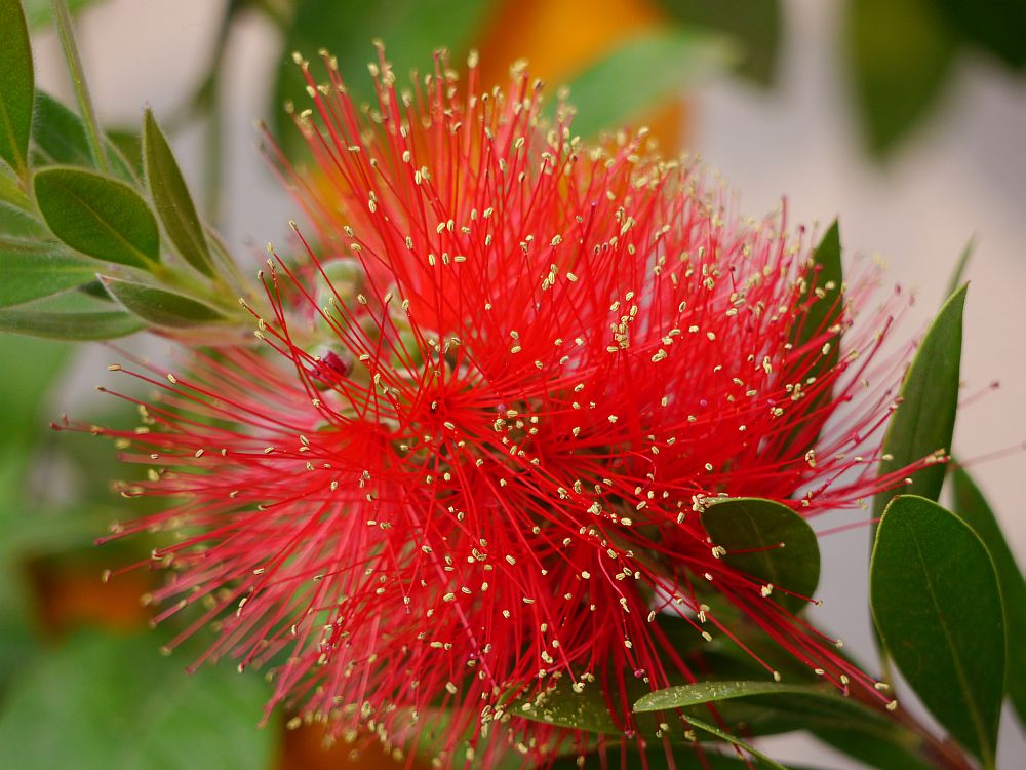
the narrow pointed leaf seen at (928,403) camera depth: 16.3cm
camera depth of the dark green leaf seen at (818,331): 16.7cm
